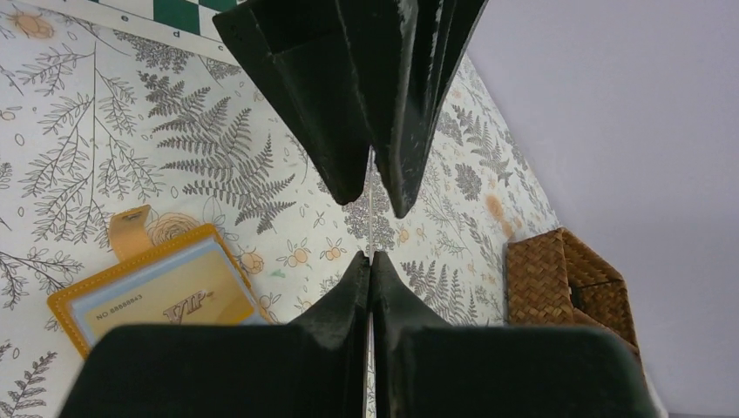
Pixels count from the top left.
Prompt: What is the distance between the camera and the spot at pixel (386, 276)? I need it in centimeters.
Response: ~11.2 cm

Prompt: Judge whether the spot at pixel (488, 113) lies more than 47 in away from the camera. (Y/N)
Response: N

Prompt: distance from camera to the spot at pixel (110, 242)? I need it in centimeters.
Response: ~23.5 cm

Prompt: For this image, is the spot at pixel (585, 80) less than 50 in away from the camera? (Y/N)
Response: Y

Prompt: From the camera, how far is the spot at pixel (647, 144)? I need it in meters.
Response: ~0.558 m

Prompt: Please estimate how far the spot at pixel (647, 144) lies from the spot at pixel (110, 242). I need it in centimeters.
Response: ~67.1 cm

